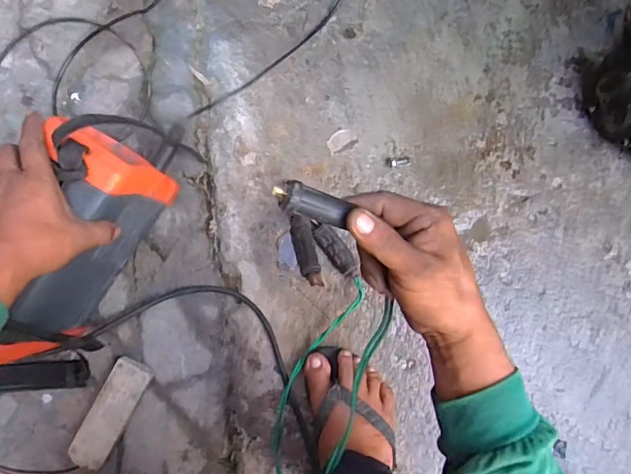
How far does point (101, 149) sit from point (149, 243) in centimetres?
19.0

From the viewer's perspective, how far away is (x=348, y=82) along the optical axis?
66.4 centimetres

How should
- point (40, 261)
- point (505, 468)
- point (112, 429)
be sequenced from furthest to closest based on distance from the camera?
point (112, 429), point (40, 261), point (505, 468)

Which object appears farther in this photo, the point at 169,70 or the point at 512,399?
the point at 169,70

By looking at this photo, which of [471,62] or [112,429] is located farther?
[471,62]

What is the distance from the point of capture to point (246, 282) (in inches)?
24.90

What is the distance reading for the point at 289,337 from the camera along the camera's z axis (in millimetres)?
630

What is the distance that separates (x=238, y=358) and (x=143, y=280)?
165 mm

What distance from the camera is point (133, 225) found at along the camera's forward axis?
0.556 m

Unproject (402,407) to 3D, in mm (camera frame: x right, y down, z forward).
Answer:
(116, 229, 630)

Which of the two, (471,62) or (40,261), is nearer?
(40,261)

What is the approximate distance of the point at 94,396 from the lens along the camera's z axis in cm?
60.6

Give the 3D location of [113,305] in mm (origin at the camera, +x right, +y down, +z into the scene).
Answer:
(-267, 91, 621)

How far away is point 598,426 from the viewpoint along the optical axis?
64.9 cm

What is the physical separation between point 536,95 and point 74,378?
74.4 centimetres

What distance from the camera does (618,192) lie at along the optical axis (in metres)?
0.670

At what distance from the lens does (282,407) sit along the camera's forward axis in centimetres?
61.1

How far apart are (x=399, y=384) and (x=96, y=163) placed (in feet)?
1.504

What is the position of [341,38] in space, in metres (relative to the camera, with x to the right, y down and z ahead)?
(0.038, -0.285, 0.671)

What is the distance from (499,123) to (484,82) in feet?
0.213

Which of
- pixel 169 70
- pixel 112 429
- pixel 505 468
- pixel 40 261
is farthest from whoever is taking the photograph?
pixel 169 70

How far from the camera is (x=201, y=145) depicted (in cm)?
64.5

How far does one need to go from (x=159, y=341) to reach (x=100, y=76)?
14.54 inches
